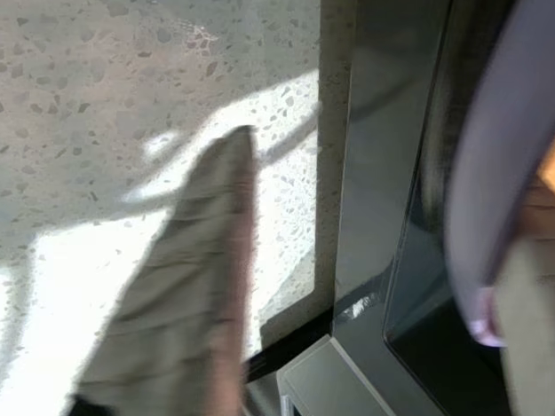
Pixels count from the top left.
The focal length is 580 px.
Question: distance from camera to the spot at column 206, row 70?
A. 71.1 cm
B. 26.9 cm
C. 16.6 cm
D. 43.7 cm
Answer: C.

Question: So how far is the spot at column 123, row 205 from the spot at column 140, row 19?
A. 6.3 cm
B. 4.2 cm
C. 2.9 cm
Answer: A.

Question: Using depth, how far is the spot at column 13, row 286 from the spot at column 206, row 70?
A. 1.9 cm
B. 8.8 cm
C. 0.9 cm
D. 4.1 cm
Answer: B.

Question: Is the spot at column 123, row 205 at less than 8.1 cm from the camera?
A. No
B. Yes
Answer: A.

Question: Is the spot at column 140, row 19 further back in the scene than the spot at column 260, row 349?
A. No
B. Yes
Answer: A.

